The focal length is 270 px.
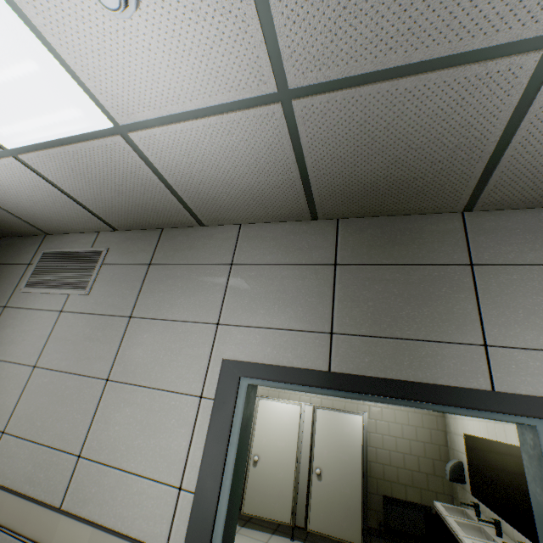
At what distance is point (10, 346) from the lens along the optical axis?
2.49 m

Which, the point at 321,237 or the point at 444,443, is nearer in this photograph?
the point at 321,237

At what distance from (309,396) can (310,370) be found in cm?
510

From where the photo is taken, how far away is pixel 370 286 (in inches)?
70.2

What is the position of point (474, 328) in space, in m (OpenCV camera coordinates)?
(1.13, 0.32, 1.51)

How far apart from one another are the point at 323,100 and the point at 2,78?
164 centimetres

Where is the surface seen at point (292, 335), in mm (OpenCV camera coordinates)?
(137, 422, 1787)

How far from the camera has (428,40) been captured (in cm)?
101

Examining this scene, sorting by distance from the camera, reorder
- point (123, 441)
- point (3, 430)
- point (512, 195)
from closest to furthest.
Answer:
point (512, 195), point (123, 441), point (3, 430)

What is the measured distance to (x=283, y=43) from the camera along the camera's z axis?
3.56 ft

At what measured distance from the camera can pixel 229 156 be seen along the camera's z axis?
1654 mm

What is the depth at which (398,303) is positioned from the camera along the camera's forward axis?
66.4 inches

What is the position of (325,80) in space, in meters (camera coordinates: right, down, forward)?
(0.24, -0.84, 1.19)

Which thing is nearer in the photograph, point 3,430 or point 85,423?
point 85,423

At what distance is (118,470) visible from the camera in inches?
68.1

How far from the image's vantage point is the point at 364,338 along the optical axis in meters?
1.65

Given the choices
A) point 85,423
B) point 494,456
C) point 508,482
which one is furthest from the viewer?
point 494,456

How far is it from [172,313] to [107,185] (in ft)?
3.62

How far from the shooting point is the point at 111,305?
2.36 m

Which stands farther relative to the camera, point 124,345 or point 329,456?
point 329,456

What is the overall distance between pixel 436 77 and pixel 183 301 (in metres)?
2.01

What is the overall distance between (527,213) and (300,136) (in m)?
1.51

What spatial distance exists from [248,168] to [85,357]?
1.97 m
